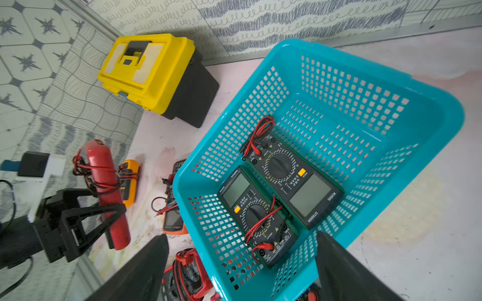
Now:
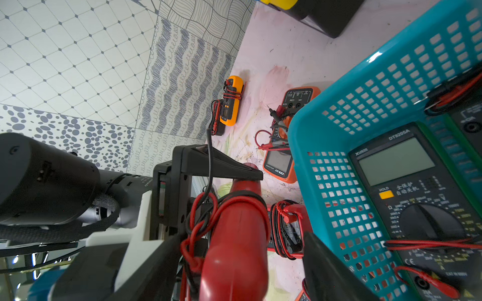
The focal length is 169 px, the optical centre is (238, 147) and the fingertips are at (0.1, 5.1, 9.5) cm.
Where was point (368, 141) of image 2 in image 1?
[224, 181]
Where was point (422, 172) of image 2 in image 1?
[246, 189]
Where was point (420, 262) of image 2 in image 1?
[258, 240]
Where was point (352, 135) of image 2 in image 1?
[217, 181]
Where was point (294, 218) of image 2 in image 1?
[191, 259]
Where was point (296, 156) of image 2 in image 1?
[179, 203]
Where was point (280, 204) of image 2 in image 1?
[179, 254]
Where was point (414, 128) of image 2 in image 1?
[239, 168]
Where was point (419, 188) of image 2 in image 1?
[248, 198]
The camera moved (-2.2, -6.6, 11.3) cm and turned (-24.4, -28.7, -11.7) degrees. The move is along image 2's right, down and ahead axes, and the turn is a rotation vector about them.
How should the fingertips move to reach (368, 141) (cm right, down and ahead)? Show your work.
Same point in image 1: (224, 181)
Lens distortion: small
With the camera's turn undone = (224, 181) rotated by (24.4, 28.7, 11.7) degrees = (315, 112)
Shift in x = 315 − 368 = -53 px
Pixels from centre = 315 − 238 = 77 px
Depth = (focal length × move right − pixels from centre × move ahead) / shift = (169 × (-2.2) − 77 × 11.3) / (-53) = (-371.8 − 870.1) / (-53) = -1241.9 / (-53) = 23.4 cm
Right of the camera = (x − centre x) × depth / focal length = (368 − 238) × 23.4 / 169 = 18.0 cm
Down from the camera = (y − centre y) × depth / focal length = (141 − 147) × 23.4 / 169 = -0.8 cm
From the fingertips = (right, down, depth) − fingertips = (18.0, -0.8, 23.4) − (0.1, 5.1, 9.5) = (17.9, -5.9, 13.9) cm
Between the fingers? no
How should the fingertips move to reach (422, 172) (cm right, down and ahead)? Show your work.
Same point in image 1: (246, 189)
Lens distortion: small
With the camera's turn undone = (246, 189) rotated by (24.4, 28.7, 11.7) degrees = (338, 126)
Shift in x = 338 − 422 = -84 px
Pixels from centre = 338 − 238 = 100 px
Depth = (focal length × move right − pixels from centre × move ahead) / shift = (169 × (-2.2) − 100 × 11.3) / (-84) = (-371.8 − 1130) / (-84) = -1501.8 / (-84) = 17.9 cm
Right of the camera ≈ 19.6 cm
Down from the camera ≈ 2.5 cm
From the fingertips = (right, down, depth) − fingertips = (19.6, 2.5, 17.9) − (0.1, 5.1, 9.5) = (19.5, -2.6, 8.4) cm
Between the fingers? no
